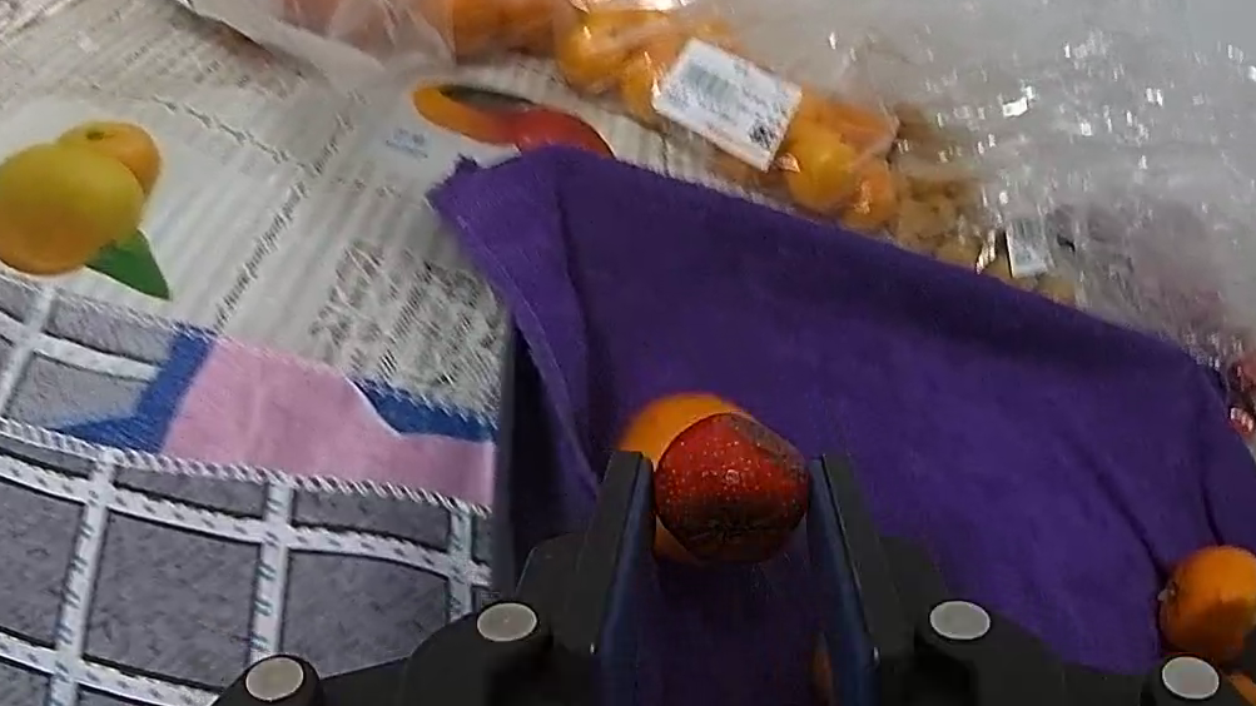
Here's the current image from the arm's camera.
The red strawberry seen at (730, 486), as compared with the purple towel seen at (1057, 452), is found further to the left in the image.
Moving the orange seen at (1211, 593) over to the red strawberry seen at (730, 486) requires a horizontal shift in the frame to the left.
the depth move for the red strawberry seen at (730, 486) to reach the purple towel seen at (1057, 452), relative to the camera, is farther
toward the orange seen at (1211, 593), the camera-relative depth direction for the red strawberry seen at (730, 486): farther
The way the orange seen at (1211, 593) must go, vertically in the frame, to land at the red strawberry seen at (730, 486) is up.
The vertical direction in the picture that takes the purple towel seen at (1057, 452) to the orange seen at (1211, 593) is down.
